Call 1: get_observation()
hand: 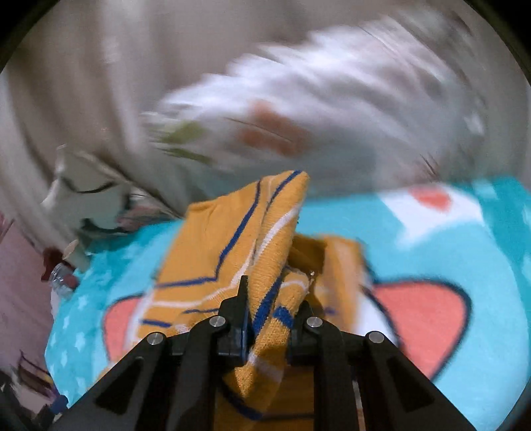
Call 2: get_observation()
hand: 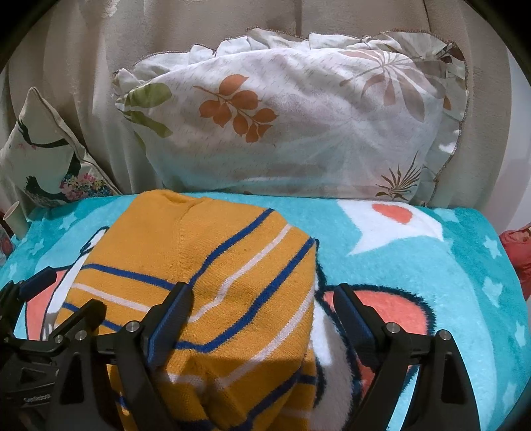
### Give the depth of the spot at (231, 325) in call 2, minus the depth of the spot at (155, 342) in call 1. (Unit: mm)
34

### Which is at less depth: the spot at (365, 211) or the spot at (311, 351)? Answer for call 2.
spot at (311, 351)

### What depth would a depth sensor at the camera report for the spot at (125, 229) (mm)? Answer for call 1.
415

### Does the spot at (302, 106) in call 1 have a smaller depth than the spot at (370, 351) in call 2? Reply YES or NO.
NO.

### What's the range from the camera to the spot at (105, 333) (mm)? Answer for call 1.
247

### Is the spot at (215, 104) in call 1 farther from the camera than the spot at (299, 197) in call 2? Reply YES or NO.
NO.

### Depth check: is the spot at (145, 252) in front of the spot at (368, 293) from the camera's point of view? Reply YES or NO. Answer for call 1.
NO.

